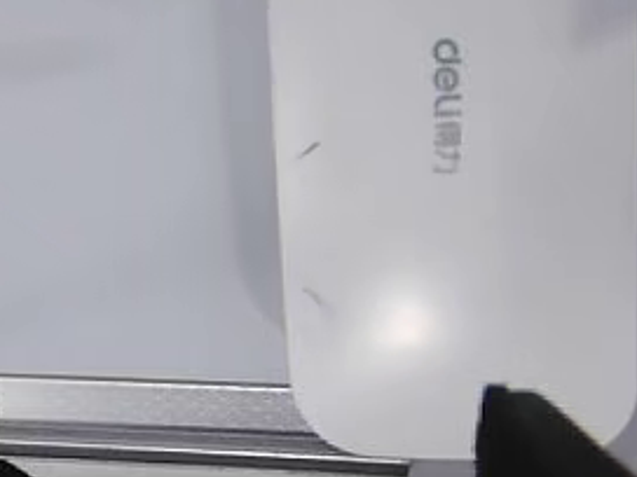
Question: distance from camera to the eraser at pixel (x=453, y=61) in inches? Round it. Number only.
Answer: 8

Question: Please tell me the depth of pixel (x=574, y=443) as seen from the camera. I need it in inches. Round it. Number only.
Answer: 4

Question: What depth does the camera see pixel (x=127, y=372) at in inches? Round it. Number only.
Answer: 10

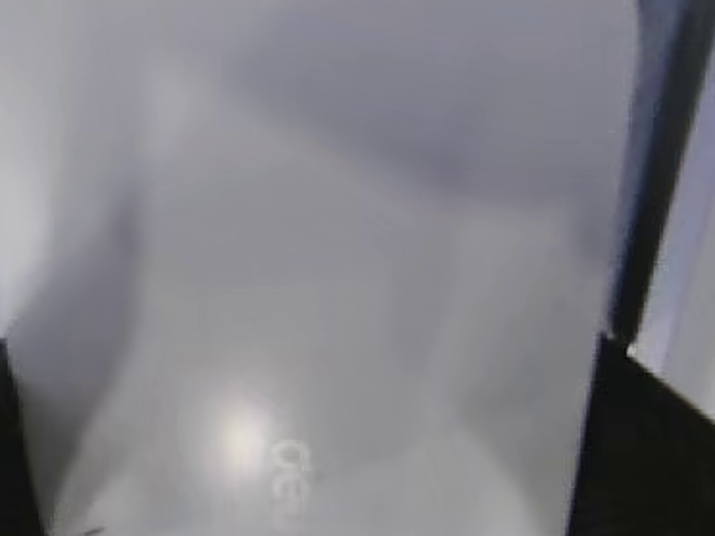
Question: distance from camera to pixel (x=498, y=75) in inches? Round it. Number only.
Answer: 3

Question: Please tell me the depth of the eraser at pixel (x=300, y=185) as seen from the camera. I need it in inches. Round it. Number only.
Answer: 4

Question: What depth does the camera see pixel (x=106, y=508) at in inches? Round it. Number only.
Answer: 4

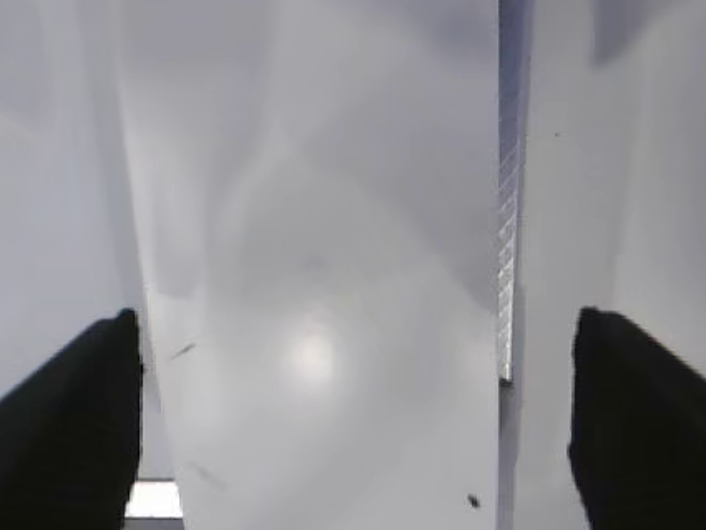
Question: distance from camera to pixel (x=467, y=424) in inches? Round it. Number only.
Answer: 6

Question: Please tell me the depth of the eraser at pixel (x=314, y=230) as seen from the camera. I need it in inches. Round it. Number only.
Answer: 5

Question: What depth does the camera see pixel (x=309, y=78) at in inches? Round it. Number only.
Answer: 5

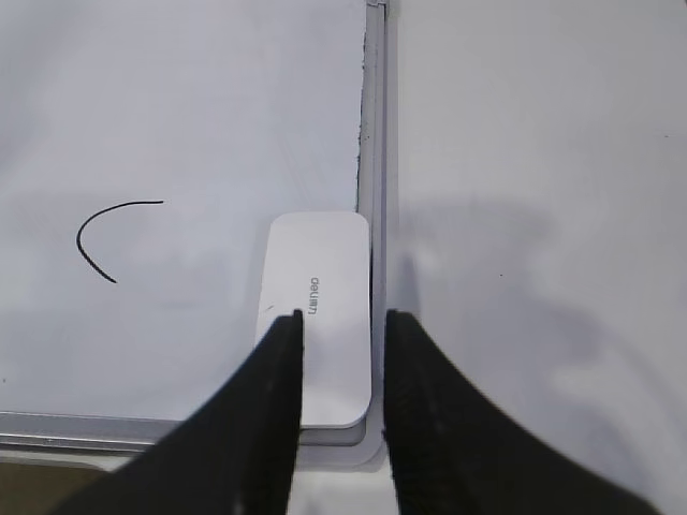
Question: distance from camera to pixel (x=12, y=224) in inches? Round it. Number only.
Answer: 14

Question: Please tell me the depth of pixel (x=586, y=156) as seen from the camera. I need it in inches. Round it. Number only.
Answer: 16

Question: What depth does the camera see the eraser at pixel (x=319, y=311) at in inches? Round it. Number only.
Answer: 11

